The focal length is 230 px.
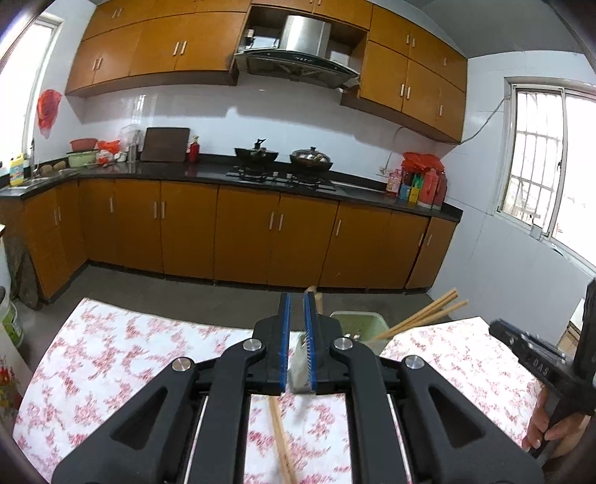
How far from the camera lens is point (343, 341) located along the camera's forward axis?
0.079m

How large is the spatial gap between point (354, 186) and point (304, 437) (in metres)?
1.899

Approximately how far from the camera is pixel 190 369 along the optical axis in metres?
0.063

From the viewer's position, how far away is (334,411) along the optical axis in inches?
11.90

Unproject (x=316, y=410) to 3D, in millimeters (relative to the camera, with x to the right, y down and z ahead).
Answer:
(31, 275, 301)

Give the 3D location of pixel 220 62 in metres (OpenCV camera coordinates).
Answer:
(-0.509, -1.187, 1.113)

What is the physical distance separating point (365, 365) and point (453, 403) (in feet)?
0.113

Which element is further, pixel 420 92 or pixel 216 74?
pixel 420 92

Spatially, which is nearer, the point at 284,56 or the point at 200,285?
the point at 284,56

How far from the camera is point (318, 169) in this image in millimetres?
1567

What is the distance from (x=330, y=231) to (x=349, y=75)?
3.631 ft

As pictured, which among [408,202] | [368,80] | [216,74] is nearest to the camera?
[216,74]

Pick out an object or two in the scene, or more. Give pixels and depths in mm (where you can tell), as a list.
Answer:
- red-flowered cloth [112, 357]
- pale green perforated utensil holder [358, 328]: 344 mm

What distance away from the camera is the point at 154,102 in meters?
1.417

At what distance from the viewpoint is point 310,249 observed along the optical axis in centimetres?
155.4

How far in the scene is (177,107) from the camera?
1.483m

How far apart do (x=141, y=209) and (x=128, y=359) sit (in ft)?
4.111

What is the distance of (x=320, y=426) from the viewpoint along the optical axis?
0.272 m
